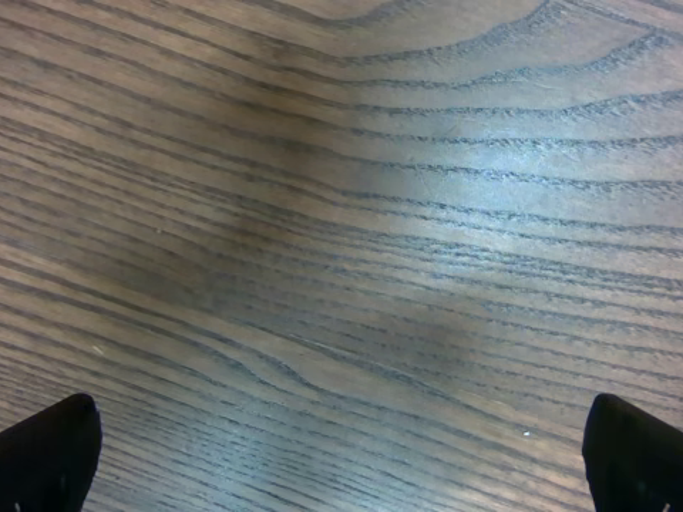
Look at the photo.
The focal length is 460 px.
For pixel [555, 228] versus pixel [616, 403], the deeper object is pixel [555, 228].
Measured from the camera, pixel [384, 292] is 15 cm away.
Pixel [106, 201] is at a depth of 15 cm.
